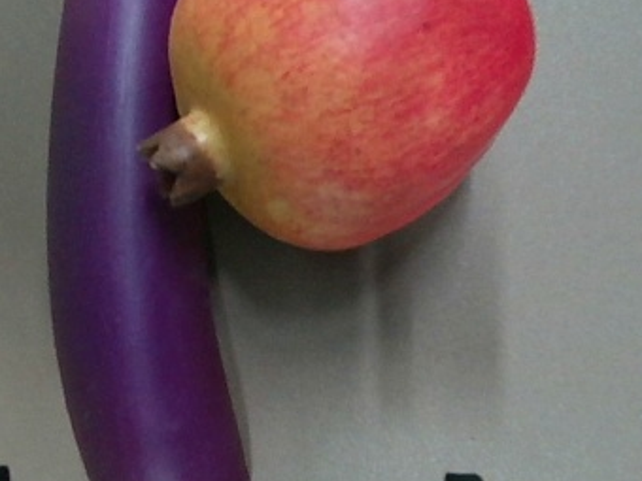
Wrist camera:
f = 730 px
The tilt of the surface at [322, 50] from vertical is 84°.
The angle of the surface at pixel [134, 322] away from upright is 78°.
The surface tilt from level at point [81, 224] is 24°.
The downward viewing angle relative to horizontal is 87°.
